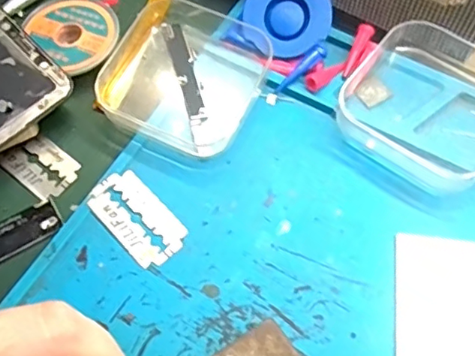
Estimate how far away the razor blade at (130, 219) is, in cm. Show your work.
Edges: (102, 180), (173, 256)
True size ~ 4.1 cm
Size in pixels = sqrt((173 - 102)**2 + (256 - 180)**2) = 104 px
Focal length ~ 570 px
Depth = focal length * true size / size in pixels = 570 * 4.1 / 104 = 22.5 cm
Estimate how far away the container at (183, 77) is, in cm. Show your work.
Edges: (114, 48), (253, 103)
True size ~ 6.6 cm
Size in pixels = sqrt((253 - 114)**2 + (103 - 48)**2) = 149 px
Depth = focal length * true size / size in pixels = 570 * 6.6 / 149 = 25.2 cm
